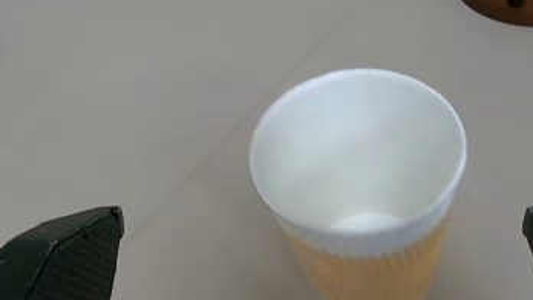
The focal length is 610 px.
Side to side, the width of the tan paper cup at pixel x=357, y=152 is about 6.7cm.
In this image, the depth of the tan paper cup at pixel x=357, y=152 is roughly 24.1cm.
